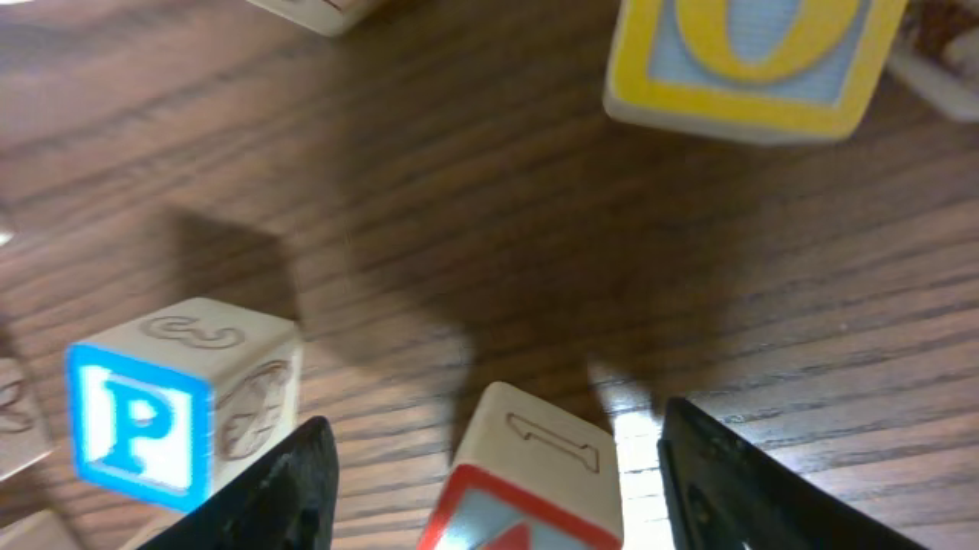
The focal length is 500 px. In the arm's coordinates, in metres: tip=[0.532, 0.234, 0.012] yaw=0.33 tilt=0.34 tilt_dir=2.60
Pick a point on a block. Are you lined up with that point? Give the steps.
Block: pixel (531, 497)
Spot straight below the gripper: (483, 454)
Gap right in the image ≈ 0.011 m
Gap up in the image ≈ 0.001 m
Image right, in the arm's axes = (cos(yaw), sin(yaw)) = (cos(0.33), sin(0.33)) = (0.946, 0.324)
Image up, in the arm's axes = (-sin(yaw), cos(yaw)) = (-0.324, 0.946)
Move = gap right × image right + gap up × image up = 0.011 × (0.946, 0.324) + 0.001 × (-0.324, 0.946) = (0.010, 0.005) m
New position = tip + move = (0.532, 0.234) + (0.010, 0.005) = (0.542, 0.239) m
Distance to move = √(0.010² + 0.005²) = 0.011 m
Lined up (within 0.02 m)? 0.011 < 0.02, so yes
